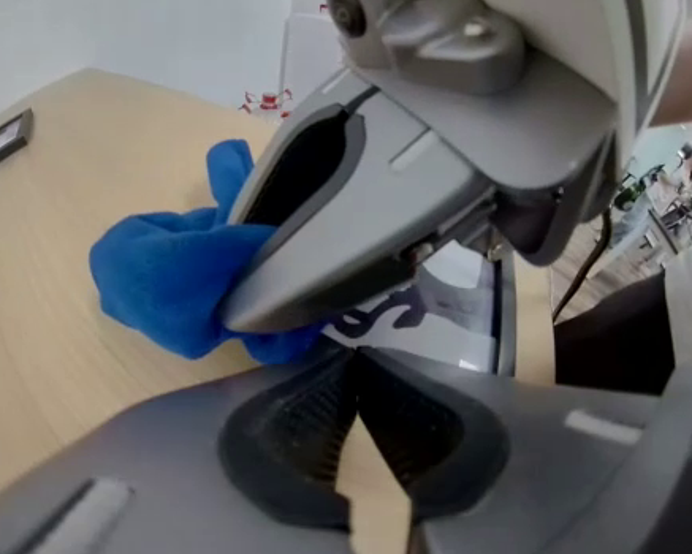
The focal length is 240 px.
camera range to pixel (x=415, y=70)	60 millimeters.
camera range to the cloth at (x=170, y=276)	92 millimeters.
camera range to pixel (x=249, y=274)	100 millimeters.
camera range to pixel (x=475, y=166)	51 millimeters.
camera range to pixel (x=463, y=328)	148 millimeters.
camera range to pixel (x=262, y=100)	799 millimeters.
